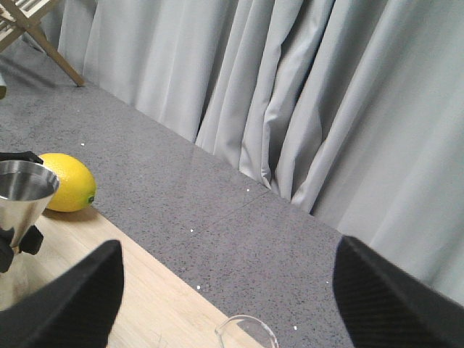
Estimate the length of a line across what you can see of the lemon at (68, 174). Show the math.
True size ≈ 6.8 cm
Opposite edges: (65, 154), (74, 211)
Size in pixels = √((74 - 65)² + (211 - 154)²) = 58 px
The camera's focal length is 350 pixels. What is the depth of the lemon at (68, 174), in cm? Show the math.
Distance from the camera = focal length · true size / size in pixels = 350 · 6.8 / 58 = 41.0 cm
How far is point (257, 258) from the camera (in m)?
0.501
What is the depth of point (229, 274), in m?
0.455
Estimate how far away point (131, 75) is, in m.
0.842
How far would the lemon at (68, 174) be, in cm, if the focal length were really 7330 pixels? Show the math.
Distance from the camera = focal length · true size / size in pixels = 7330 · 6.8 / 58 = 859.4 cm
